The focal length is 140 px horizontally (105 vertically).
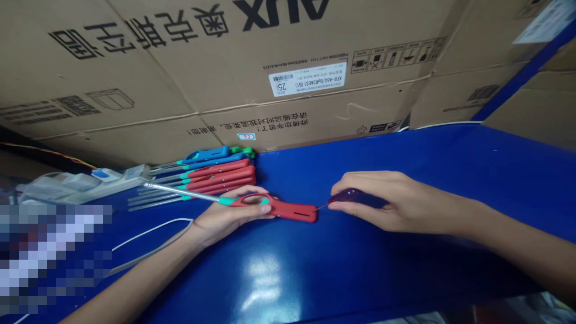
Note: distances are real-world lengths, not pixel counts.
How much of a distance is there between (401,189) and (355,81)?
0.30 meters

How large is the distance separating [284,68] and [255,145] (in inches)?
9.28

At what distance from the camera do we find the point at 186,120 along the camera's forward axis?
1.053 ft

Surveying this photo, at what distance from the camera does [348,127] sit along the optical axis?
1.298 ft

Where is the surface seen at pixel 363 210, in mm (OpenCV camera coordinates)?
(72, 65, 147)

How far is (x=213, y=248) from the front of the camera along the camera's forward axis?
0.22m

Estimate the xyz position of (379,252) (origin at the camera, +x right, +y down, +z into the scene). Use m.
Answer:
(0.135, 0.186, 0.225)

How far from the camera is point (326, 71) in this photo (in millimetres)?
267

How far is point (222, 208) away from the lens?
8.23 inches

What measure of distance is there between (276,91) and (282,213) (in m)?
0.30

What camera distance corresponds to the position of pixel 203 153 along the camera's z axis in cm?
35.3

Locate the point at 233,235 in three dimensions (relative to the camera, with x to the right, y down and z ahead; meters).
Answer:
(-0.094, 0.154, 0.229)

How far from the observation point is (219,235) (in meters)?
0.21

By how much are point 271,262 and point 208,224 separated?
12.3cm

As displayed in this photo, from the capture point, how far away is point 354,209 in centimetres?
15.1

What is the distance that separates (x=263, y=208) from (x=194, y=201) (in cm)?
19.0

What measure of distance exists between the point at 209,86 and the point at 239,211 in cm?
29.5

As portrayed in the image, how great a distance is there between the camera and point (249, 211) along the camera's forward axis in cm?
20.6
